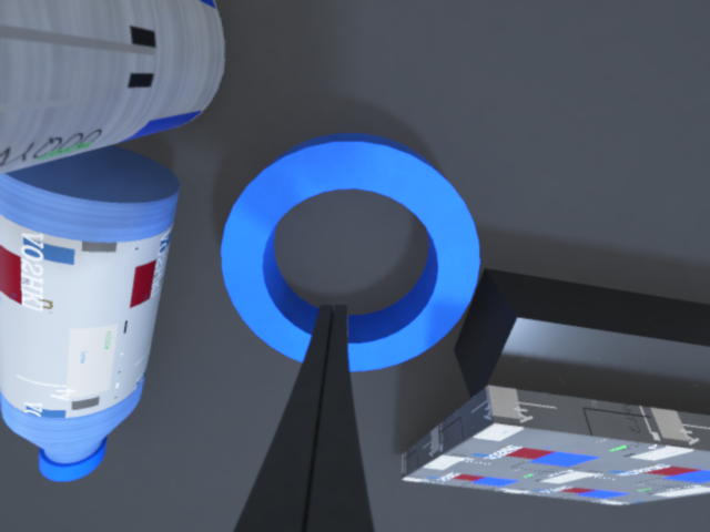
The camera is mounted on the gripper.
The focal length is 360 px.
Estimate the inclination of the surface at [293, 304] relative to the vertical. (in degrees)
0 degrees

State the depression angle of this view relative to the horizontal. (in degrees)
63 degrees

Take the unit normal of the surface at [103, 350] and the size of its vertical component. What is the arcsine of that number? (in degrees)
45 degrees

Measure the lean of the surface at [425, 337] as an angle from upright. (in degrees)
90 degrees

